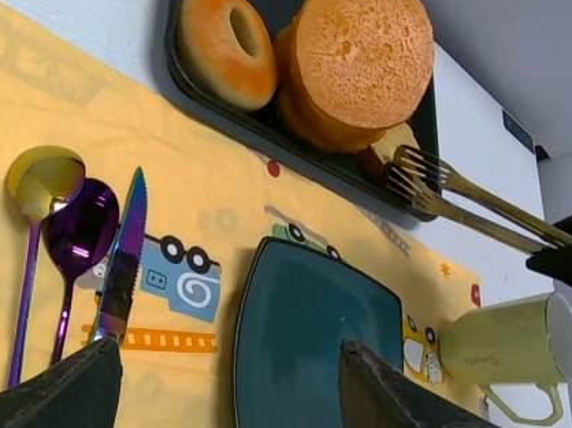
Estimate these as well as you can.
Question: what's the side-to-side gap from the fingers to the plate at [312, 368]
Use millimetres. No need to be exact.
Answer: 53 mm to the right

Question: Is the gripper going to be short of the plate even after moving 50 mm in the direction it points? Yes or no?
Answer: yes

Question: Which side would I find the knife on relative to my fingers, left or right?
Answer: left

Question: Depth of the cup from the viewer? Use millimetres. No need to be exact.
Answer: 479 mm

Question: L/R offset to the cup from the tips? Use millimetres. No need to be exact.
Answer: 241 mm to the right

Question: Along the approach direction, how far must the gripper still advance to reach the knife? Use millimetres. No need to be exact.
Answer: 144 mm

